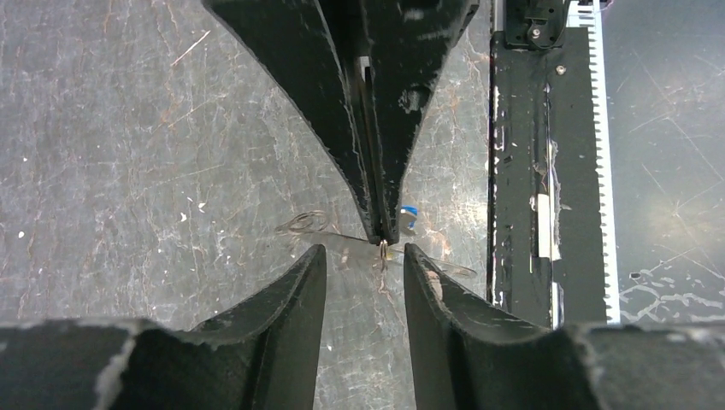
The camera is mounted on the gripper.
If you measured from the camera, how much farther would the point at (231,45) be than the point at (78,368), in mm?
452mm

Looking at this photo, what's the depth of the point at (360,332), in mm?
388mm

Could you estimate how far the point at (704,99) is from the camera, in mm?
417mm

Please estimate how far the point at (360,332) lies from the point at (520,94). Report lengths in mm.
330mm

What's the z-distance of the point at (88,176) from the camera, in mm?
453mm

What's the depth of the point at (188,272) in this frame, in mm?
416mm

